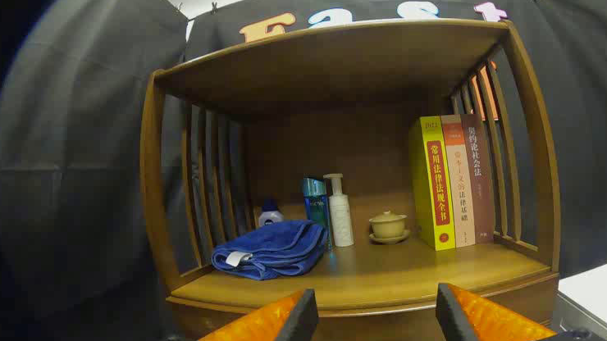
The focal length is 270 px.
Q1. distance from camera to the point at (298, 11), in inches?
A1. It's about 55.9 in away.

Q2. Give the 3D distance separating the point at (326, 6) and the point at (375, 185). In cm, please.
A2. They're about 141.3 cm apart.

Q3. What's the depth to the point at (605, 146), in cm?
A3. Looks like 69.5 cm.

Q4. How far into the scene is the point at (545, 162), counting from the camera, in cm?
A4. It's roughly 24.1 cm from the lens.

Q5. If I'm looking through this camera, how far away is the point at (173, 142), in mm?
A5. I'd say 1179 mm.

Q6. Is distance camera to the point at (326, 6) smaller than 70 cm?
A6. No.

